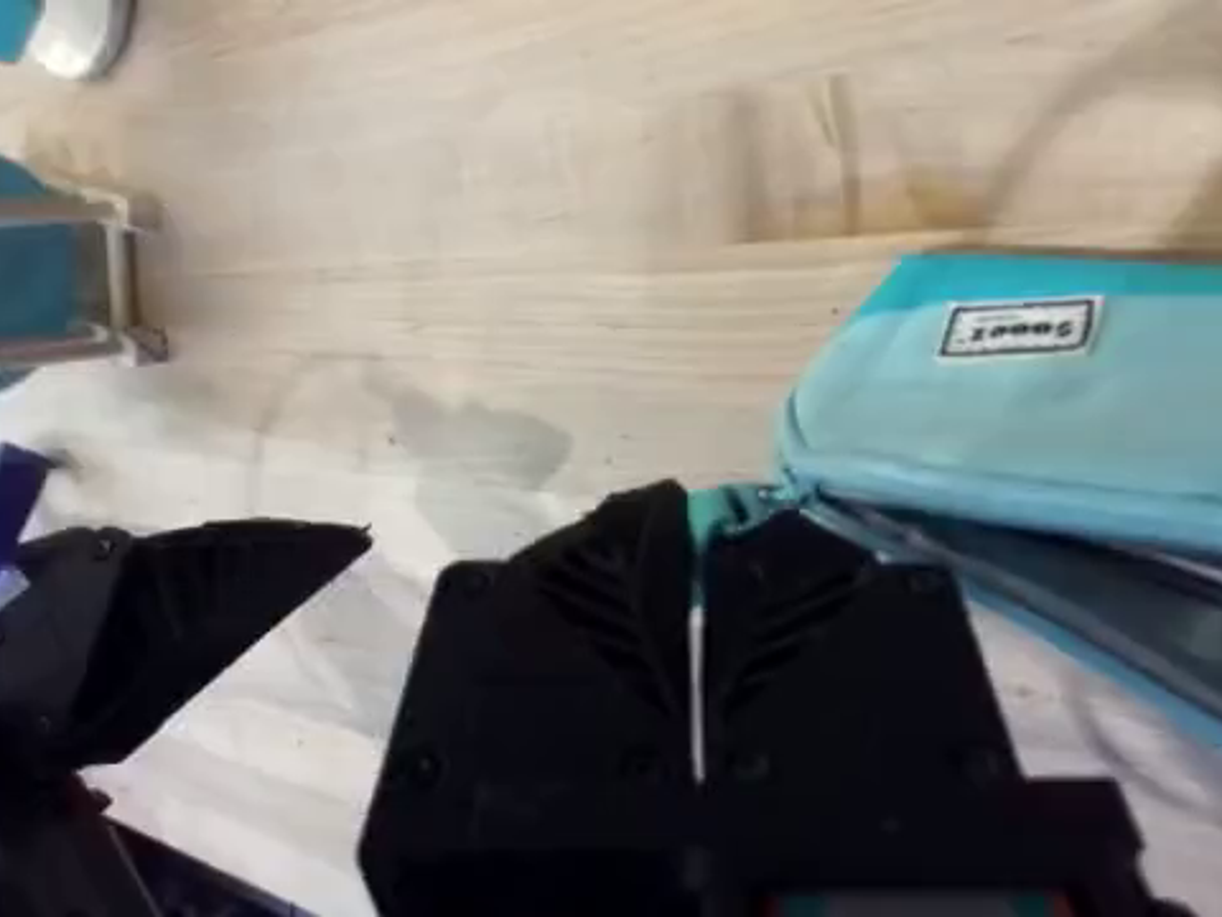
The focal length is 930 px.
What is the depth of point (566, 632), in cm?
13.2
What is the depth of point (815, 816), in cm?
9.9
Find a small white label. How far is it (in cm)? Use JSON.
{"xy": [1019, 327], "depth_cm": 22.0}
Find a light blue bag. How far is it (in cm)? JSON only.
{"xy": [1190, 408], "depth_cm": 19.2}
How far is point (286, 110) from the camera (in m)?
0.390
